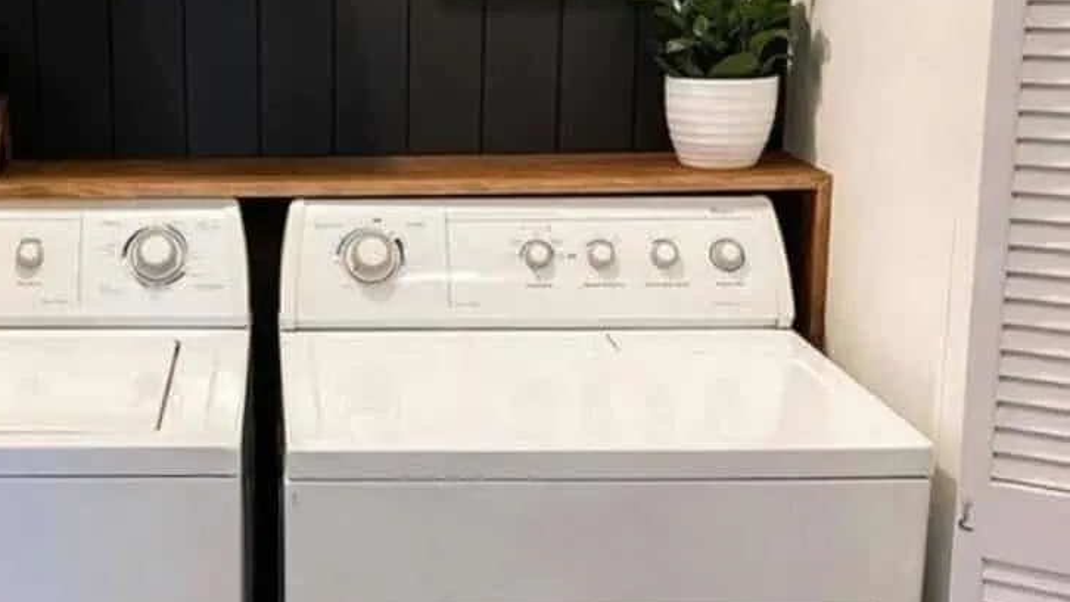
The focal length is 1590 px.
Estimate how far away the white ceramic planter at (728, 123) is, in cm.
227.1
